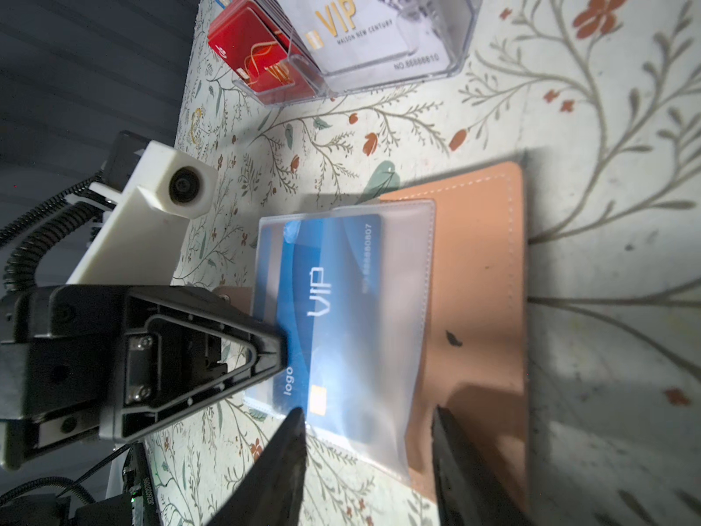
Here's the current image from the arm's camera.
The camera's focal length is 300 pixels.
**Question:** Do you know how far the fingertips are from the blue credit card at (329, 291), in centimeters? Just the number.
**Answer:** 5.2

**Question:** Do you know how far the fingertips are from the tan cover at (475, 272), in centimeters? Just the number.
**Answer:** 5.7

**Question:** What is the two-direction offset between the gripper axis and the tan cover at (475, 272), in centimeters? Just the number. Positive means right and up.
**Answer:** (3.5, 4.0)

